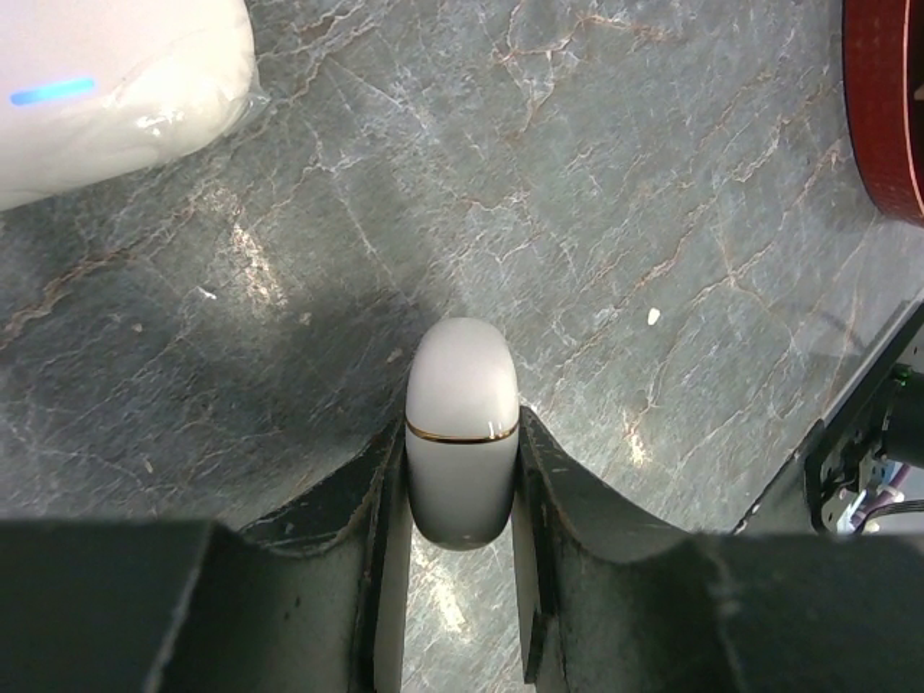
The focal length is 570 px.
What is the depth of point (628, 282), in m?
0.201
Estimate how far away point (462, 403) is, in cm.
10.6
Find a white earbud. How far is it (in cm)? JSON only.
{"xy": [464, 397], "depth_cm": 10.7}
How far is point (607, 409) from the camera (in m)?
0.208
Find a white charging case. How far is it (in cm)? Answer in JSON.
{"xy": [117, 87], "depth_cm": 8.1}
